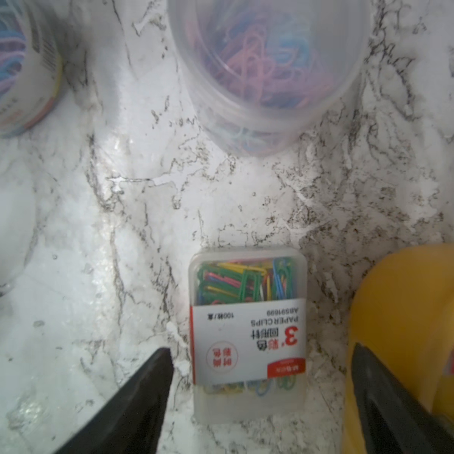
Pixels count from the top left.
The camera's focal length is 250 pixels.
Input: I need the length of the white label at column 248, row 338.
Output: 48 millimetres
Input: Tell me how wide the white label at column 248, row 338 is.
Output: 32 millimetres
